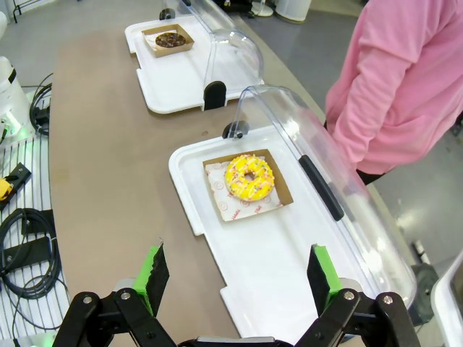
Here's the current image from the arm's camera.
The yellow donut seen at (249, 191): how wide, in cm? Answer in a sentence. From the image, the width of the yellow donut seen at (249, 191) is estimated at 9.4 cm.
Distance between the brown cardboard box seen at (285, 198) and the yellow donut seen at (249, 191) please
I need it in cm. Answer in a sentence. Taking depth into account, the brown cardboard box seen at (285, 198) and the yellow donut seen at (249, 191) are 7.1 cm apart.
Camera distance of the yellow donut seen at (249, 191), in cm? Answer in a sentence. The z-distance from the camera to the yellow donut seen at (249, 191) is 48.1 cm.
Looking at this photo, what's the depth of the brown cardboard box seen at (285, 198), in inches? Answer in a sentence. In this image, the depth of the brown cardboard box seen at (285, 198) is roughly 19.4 in.
